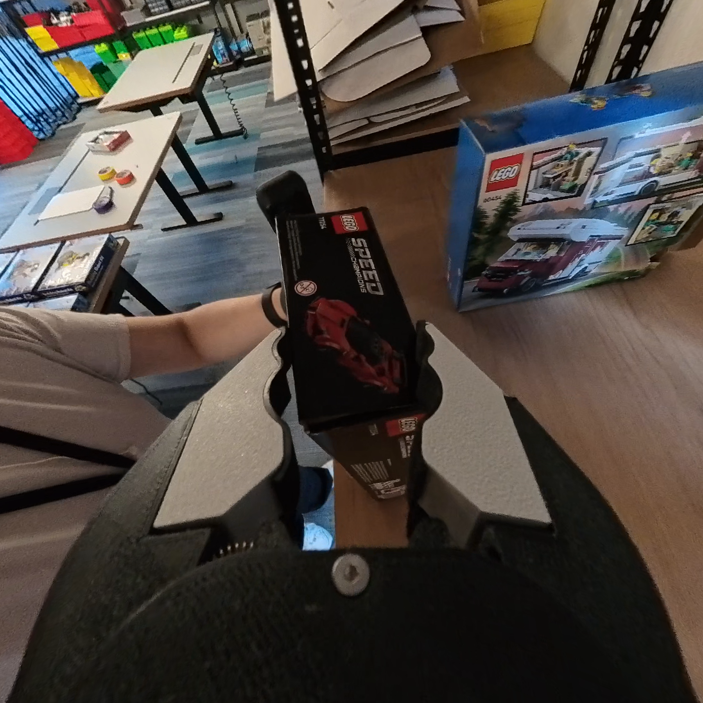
Compare the depth of pixel column 236, row 224 and pixel column 138, row 436. Which is farther? pixel column 236, row 224
From the camera, how far is pixel column 13, row 610? I need it in cm. 29.1
What is the distance between pixel column 138, row 436 and pixel column 589, row 510, measured point to point? I need it in cm. 51.3
